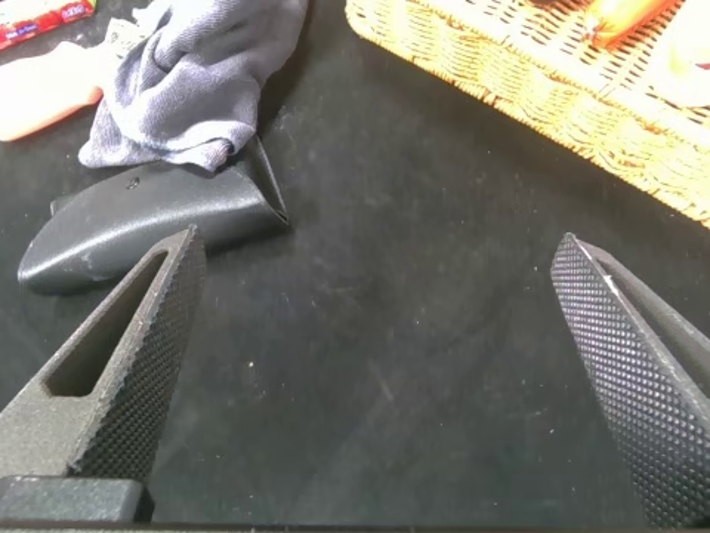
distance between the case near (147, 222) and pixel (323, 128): 0.131 metres.
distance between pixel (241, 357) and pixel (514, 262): 0.178 metres.
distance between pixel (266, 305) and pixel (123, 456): 0.227 metres.
